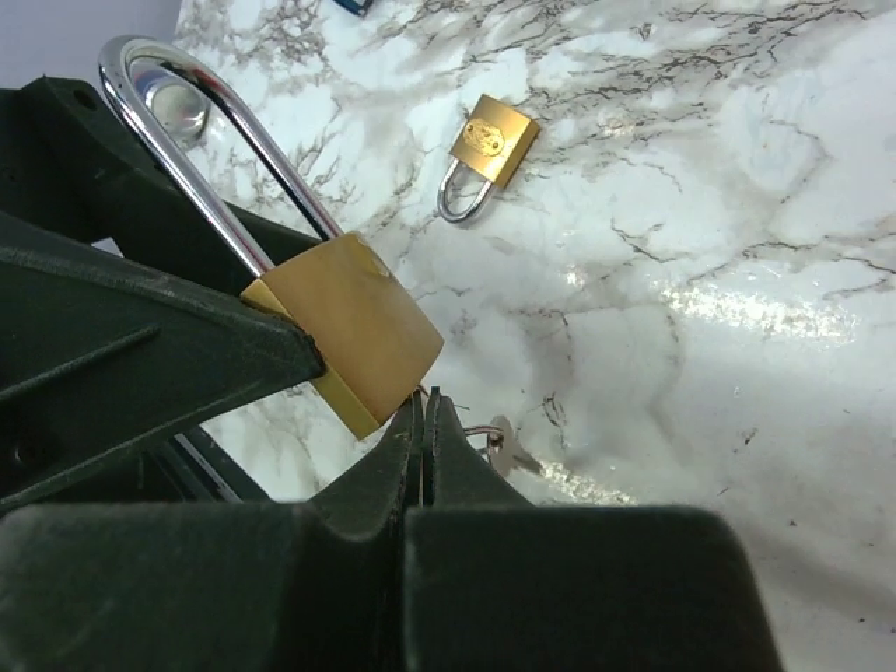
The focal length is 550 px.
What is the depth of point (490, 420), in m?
0.235
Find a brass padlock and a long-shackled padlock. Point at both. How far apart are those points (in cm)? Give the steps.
Brass padlock: pixel (496, 136), depth: about 24.0 cm
Long-shackled padlock: pixel (378, 343), depth: about 14.2 cm
Offset across the image: about 9.8 cm
Depth offset = 24.0 - 14.2 = 9.8 cm
Straight-line distance = sqrt(offset across the image^2 + depth offset^2) = sqrt(9.8^2 + 9.8^2) = 13.9 cm
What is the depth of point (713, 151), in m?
0.186
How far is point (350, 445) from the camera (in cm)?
29.7
